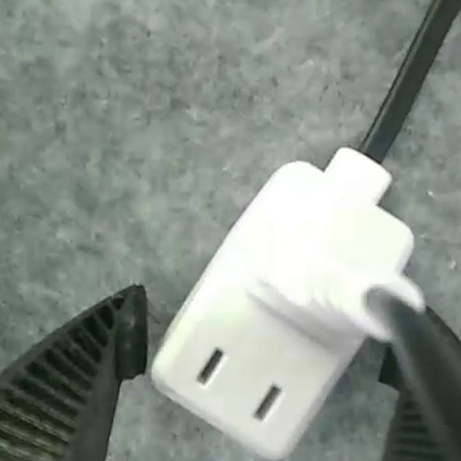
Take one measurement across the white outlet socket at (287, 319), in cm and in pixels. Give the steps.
Real size ≈ 6.3 cm
Edge pixels: (210, 423), (389, 183)
Size in the image = √((389 − 210)² + (423 − 183)²) = 299 px
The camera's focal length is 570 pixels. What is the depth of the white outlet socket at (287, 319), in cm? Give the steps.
Distance from the camera = focal length × real size / size in the image = 570 × 6.3 / 299 = 12.0 cm
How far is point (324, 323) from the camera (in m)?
0.11
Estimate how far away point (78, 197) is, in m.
0.14
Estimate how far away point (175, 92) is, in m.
0.13
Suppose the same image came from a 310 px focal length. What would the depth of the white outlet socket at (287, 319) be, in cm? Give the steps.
Distance from the camera = focal length × real size / size in the image = 310 × 6.3 / 299 = 6.5 cm
